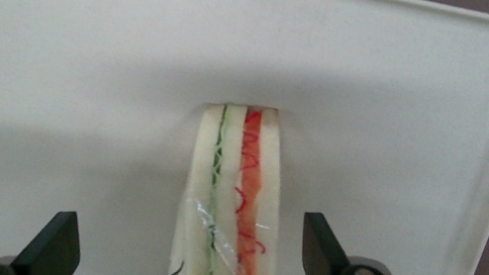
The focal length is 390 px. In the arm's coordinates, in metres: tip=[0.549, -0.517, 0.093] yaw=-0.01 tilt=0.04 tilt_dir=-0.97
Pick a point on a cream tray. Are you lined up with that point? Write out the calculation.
Cream tray: at (81, 70)
Where the gripper would land: (196, 182)
Error right in the picture ≈ -0.072 m
Error up in the picture ≈ 0.053 m
Picture right, in the arm's axes = (cos(yaw), sin(yaw)) = (cos(-0.01), sin(-0.01)) = (1.000, -0.010)
Picture up, in the arm's axes = (-sin(yaw), cos(yaw)) = (0.010, 1.000)
Move = error right · picture right + error up · picture up = -0.072 · (1.000, -0.010) + 0.053 · (0.010, 1.000) = (-0.071, 0.054) m
Target = tip + move = (0.549, -0.517) + (-0.071, 0.054) = (0.478, -0.463) m
Distance to move = √((-0.071)² + 0.054²) = 0.089 m
Lined up (within 0.02 m)? 0.089 ≥ 0.02, so no
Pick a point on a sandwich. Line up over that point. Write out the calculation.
Sandwich: at (235, 220)
Where the gripper would land: (196, 182)
Error right in the picture ≈ 0.019 m
Error up in the picture ≈ -0.015 m
Picture right, in the arm's axes = (cos(yaw), sin(yaw)) = (cos(-0.01), sin(-0.01)) = (1.000, -0.010)
Picture up, in the arm's axes = (-sin(yaw), cos(yaw)) = (0.010, 1.000)
Move = error right · picture right + error up · picture up = 0.019 · (1.000, -0.010) + (-0.015) · (0.010, 1.000) = (0.019, -0.015) m
Target = tip + move = (0.549, -0.517) + (0.019, -0.015) = (0.568, -0.532) m
Distance to move = √(0.019² + (-0.015)²) = 0.024 m
Lined up to begin with (within 0.02 m)? 0.024 ≥ 0.02, so no
